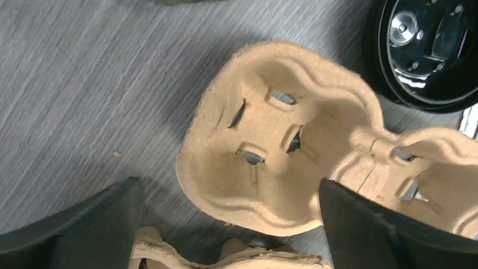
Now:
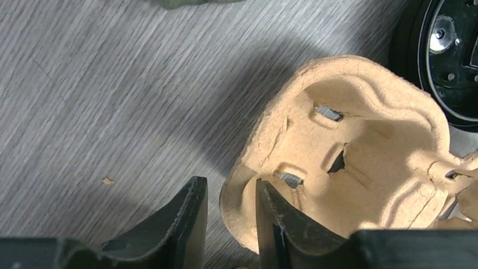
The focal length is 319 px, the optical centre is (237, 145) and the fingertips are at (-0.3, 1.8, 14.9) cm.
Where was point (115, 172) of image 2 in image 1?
[123, 145]
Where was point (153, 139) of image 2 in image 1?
[156, 118]
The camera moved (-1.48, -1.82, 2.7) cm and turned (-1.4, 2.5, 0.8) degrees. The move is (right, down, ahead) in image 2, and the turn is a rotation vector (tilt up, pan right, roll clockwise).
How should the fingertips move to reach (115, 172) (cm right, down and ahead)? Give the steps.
Match in image 1: (123, 145)
Lens distortion: small
With the camera's turn undone = (123, 145) rotated by (1.4, -2.5, -0.8) degrees = (107, 139)
Shift in y = 139 - 172 = -33 px
Pixels from centre = 139 - 145 = -6 px
Depth = (focal length * move down - pixels from centre * move ahead) / shift = (319 * (-1.82) - (-6) * 2.7) / (-33) = (-580.58 - (-16.2)) / (-33) = -564.38 / (-33) = 17.1 cm
Right of the camera = (x - centre x) * depth / focal length = (115 - 237) * 17.1 / 319 = -6.5 cm
Down from the camera = (y - centre y) * depth / focal length = (172 - 145) * 17.1 / 319 = 1.4 cm
From the fingertips = (right, down, depth) - fingertips = (-6.5, 1.4, 17.1) - (-0.3, 1.8, 14.9) = (-6.2, -0.4, 2.2) cm
Between the fingers? no
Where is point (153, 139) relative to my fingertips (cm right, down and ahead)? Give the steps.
Match in image 1: (156, 118)
Lens distortion: small
With the camera's turn undone = (156, 118) rotated by (1.4, -2.5, -0.8) degrees = (140, 111)
Shift in y = 111 - 139 = -28 px
Pixels from centre = 111 - 145 = -34 px
Depth = (focal length * move down - pixels from centre * move ahead) / shift = (319 * (-1.82) - (-34) * 2.7) / (-28) = (-580.58 - (-91.8)) / (-28) = -488.78 / (-28) = 17.5 cm
Right of the camera = (x - centre x) * depth / focal length = (153 - 237) * 17.5 / 319 = -4.6 cm
Down from the camera = (y - centre y) * depth / focal length = (139 - 145) * 17.5 / 319 = -0.3 cm
From the fingertips = (right, down, depth) - fingertips = (-4.6, -0.3, 17.5) - (-0.3, 1.8, 14.9) = (-4.3, -2.1, 2.6) cm
Between the fingers? no
